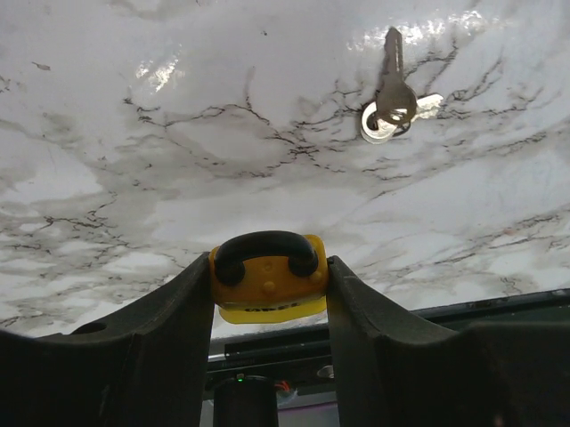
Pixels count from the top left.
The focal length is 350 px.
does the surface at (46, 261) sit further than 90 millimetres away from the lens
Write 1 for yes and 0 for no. 1
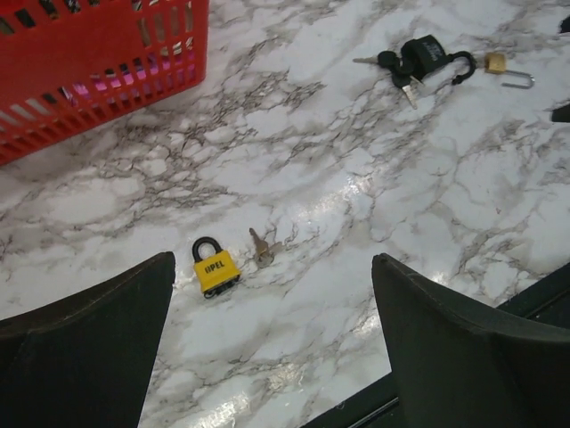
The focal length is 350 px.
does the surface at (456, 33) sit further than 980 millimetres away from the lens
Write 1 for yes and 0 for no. 0
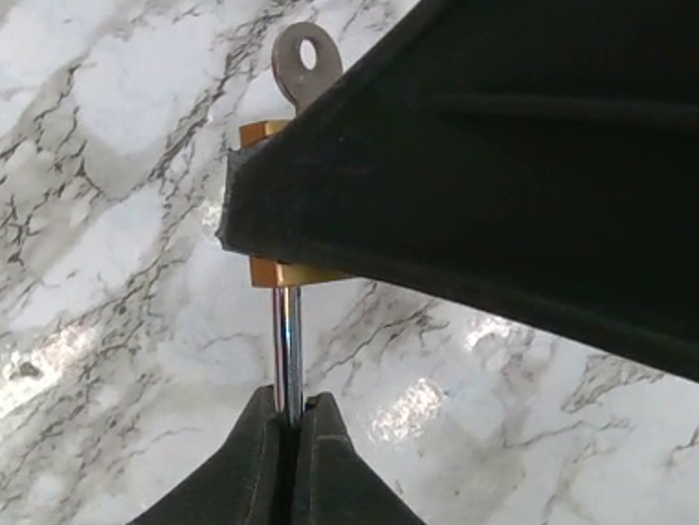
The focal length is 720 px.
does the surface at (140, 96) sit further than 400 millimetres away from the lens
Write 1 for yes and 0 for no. 0
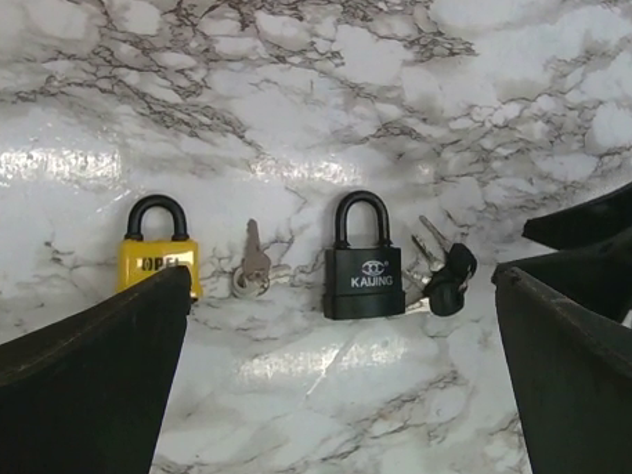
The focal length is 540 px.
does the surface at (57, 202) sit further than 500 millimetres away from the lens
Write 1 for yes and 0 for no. 0
